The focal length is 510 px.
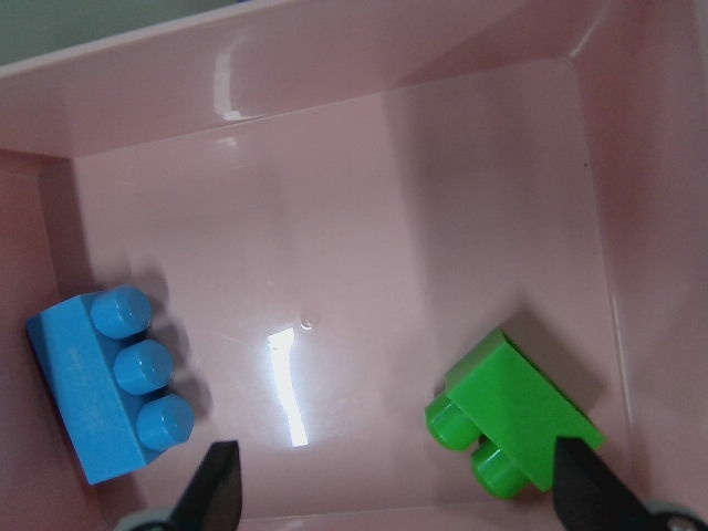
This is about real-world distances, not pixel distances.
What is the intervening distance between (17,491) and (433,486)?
0.695 feet

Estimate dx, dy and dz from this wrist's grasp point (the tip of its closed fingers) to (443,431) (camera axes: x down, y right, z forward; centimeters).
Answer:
(2.3, 3.0, 9.0)

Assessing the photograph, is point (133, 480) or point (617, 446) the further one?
point (133, 480)

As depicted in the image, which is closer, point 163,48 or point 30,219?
point 163,48

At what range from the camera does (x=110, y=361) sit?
0.889 feet

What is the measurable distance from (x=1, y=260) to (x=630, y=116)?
308 millimetres

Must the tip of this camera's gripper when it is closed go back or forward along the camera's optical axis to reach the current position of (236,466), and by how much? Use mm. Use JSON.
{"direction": "back", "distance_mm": 20}

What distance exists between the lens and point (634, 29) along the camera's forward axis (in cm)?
19.0

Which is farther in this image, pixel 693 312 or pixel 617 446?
pixel 617 446

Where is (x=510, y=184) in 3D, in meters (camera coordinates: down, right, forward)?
(-0.041, 0.078, 0.262)

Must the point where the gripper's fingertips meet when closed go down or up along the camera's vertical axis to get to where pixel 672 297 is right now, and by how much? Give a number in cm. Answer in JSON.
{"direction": "up", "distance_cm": 4.5}

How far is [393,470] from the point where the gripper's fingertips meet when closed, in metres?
0.14

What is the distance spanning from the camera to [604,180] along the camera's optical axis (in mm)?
245

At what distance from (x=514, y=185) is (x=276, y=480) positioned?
0.686 ft

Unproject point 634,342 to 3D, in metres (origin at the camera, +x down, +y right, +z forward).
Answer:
(0.036, 0.131, 0.241)

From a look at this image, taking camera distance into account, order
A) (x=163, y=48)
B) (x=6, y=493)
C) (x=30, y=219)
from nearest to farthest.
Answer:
(x=163, y=48) < (x=6, y=493) < (x=30, y=219)

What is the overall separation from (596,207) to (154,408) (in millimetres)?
251

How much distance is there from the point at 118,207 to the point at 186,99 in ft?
0.30

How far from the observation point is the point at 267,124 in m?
0.28

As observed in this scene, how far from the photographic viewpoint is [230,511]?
13.5 cm

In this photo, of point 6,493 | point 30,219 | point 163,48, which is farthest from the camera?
point 30,219

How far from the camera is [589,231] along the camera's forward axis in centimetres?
25.7

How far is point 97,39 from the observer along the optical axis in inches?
11.55

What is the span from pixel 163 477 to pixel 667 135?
0.31 meters

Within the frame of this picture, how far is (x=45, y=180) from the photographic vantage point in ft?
0.98

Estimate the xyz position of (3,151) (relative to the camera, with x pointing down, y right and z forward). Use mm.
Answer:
(-59, -181, 263)

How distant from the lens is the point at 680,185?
0.18 meters
